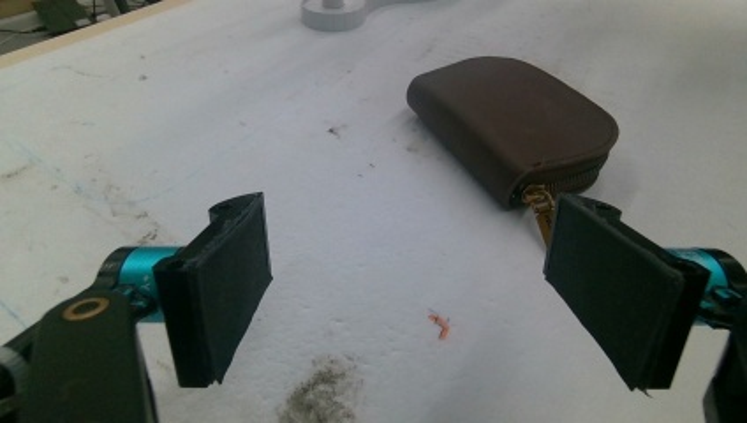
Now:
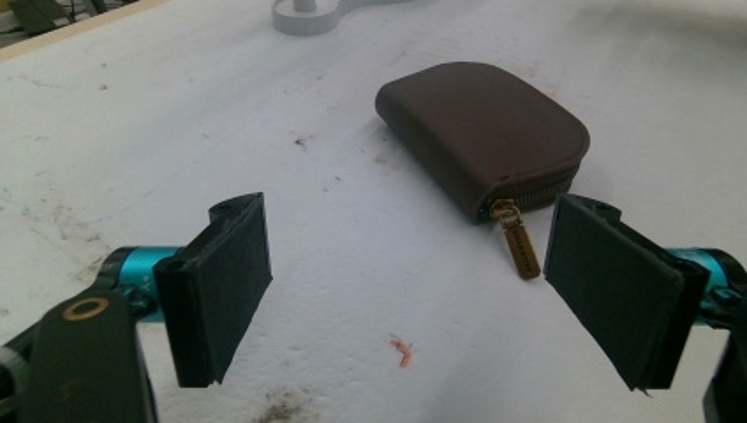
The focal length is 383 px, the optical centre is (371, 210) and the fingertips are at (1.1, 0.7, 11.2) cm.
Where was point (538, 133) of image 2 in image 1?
[568, 123]
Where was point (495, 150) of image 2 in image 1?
[527, 139]
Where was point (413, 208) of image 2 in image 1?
[445, 194]
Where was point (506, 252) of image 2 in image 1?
[538, 236]
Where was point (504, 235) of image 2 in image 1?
[536, 219]
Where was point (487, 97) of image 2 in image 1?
[516, 89]
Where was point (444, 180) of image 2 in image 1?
[476, 167]
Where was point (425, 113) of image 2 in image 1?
[457, 103]
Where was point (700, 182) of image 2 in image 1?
[727, 176]
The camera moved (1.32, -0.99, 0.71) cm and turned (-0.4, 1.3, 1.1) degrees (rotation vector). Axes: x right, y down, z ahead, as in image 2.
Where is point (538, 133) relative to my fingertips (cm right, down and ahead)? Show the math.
In image 1: (568, 123)
Lens distortion: small
With the camera's turn undone = (568, 123) rotated by (0.4, -1.3, -1.1) degrees = (556, 118)
Shift in x = 556 - 538 = 18 px
Pixels from centre = 556 - 371 = 185 px
Depth = (focal length * move right - pixels from centre * move ahead) / shift = (383 * 1.32 - 185 * 0.71) / 18 = (505.56 - 131.35) / 18 = 374.21 / 18 = 20.8 cm
Right of the camera = (x - centre x) * depth / focal length = (538 - 371) * 20.8 / 383 = 9.1 cm
Down from the camera = (y - centre y) * depth / focal length = (133 - 210) * 20.8 / 383 = -4.2 cm
From the fingertips = (right, down, depth) - fingertips = (9.1, -4.2, 20.8) - (1.1, 0.7, 11.2) = (8.0, -4.9, 9.6) cm
Between the fingers? no
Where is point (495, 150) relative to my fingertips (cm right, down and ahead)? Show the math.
In image 1: (527, 139)
Lens distortion: small
With the camera's turn undone = (527, 139) rotated by (0.4, -1.3, -1.1) degrees = (516, 134)
Shift in x = 516 - 495 = 21 px
Pixels from centre = 516 - 371 = 145 px
Depth = (focal length * move right - pixels from centre * move ahead) / shift = (383 * 1.32 - 145 * 0.71) / 21 = (505.56 - 102.95) / 21 = 402.61 / 21 = 19.2 cm
Right of the camera = (x - centre x) * depth / focal length = (495 - 371) * 19.2 / 383 = 6.2 cm
Down from the camera = (y - centre y) * depth / focal length = (150 - 210) * 19.2 / 383 = -3.0 cm
From the fingertips = (right, down, depth) - fingertips = (6.2, -3.0, 19.2) - (1.1, 0.7, 11.2) = (5.1, -3.7, 8.0) cm
Between the fingers? no
